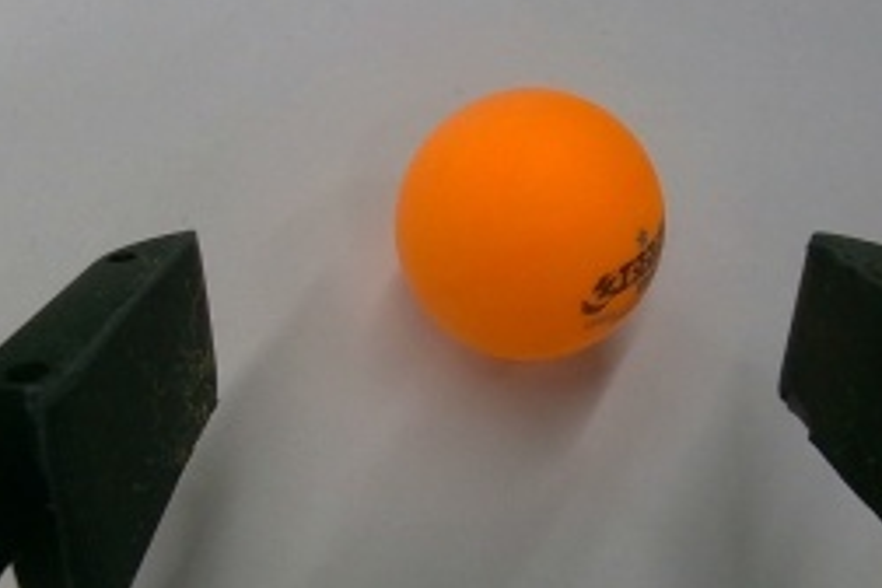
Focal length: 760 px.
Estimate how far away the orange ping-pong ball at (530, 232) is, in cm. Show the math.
Real size ≈ 3.8 cm
Edge pixels: (530, 89), (530, 362)
Apparent size = 362 - 89 = 273 px
Depth = focal length * real size / apparent size = 760 * 3.8 / 273 = 10.6 cm
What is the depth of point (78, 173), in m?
0.130
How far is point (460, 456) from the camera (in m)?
0.120
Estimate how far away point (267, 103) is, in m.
0.142
